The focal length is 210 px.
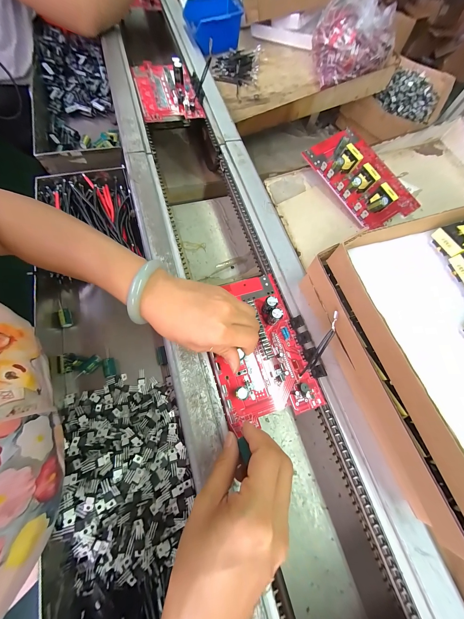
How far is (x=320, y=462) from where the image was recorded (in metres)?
0.35

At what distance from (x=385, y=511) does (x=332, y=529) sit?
131mm

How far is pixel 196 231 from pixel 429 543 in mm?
582

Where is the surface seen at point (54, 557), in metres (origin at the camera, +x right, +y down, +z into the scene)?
(-0.189, 0.264, 0.225)

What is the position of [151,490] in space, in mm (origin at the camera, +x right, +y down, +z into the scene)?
(-92, 205, 240)

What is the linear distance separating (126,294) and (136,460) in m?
0.20

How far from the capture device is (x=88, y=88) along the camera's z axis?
0.51m

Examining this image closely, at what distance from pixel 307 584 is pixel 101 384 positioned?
0.40 m

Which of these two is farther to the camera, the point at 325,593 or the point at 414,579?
the point at 325,593

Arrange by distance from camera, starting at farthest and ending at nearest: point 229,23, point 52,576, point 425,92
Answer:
point 425,92 → point 229,23 → point 52,576

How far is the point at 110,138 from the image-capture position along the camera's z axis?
47.1 cm

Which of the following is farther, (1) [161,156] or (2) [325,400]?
(1) [161,156]

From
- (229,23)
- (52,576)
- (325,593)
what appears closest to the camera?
(52,576)

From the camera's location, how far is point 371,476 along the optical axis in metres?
0.25

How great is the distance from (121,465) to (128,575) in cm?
9.8

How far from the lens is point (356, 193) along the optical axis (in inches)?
14.79

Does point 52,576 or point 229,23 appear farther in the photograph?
point 229,23

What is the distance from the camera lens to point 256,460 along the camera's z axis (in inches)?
6.63

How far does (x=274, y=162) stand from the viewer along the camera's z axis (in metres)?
0.57

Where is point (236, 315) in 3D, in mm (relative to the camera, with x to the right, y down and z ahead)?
(4, 6, 216)

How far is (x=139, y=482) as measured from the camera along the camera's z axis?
0.782 ft

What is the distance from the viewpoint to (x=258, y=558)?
0.13 meters

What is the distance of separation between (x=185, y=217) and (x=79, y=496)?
0.50 m
